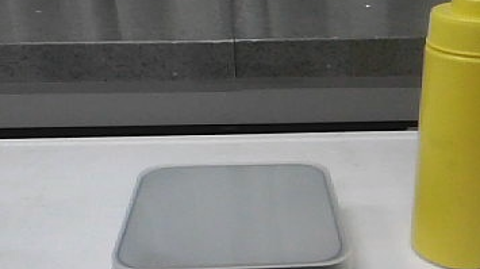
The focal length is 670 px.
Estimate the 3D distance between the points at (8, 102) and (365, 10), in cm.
77.5
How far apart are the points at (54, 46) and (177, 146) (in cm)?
14.9
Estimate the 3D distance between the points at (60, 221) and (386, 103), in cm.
34.0
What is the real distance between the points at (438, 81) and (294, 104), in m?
0.29
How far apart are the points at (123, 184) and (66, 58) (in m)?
0.16
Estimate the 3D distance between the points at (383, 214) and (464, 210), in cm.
9.4
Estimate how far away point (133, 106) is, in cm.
66.7
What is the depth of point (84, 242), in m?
0.47
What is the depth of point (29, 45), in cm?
62.6
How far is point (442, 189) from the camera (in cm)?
41.9
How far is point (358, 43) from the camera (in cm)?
62.8
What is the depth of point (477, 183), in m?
0.41
